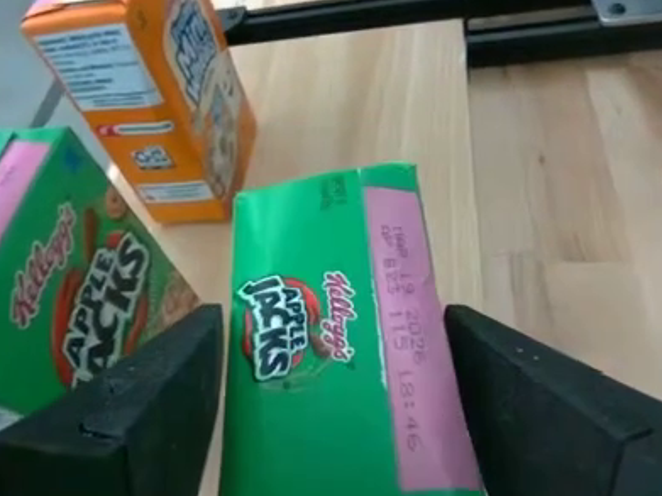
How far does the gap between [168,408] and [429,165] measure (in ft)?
0.713

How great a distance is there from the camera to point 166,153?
0.226 m

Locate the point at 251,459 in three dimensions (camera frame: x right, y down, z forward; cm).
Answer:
(-1.2, 3.3, 8.5)

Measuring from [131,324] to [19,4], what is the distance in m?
2.829

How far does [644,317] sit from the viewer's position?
0.844 ft

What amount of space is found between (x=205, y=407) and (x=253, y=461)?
0.013 meters

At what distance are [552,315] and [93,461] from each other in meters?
0.247

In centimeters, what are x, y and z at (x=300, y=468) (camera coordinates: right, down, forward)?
(-0.5, 3.3, 8.3)

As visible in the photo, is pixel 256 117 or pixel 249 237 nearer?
pixel 249 237

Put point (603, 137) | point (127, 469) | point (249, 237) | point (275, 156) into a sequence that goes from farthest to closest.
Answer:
point (603, 137) > point (275, 156) > point (249, 237) > point (127, 469)

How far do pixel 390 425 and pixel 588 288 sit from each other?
21.5 cm

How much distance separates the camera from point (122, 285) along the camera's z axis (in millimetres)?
170

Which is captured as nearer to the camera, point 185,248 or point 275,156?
point 185,248

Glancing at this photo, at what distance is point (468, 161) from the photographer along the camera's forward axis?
0.267 meters

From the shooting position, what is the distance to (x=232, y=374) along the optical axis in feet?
0.312

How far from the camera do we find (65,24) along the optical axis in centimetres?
17.6

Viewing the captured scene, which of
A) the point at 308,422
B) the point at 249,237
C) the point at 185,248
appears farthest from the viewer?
the point at 185,248

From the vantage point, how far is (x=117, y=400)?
0.216ft

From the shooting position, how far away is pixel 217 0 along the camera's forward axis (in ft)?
1.501

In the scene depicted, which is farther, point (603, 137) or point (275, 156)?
point (603, 137)

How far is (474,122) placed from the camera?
33.8 centimetres

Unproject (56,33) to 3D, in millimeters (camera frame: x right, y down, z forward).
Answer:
(-95, -74, 179)

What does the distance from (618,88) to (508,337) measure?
30.0 cm
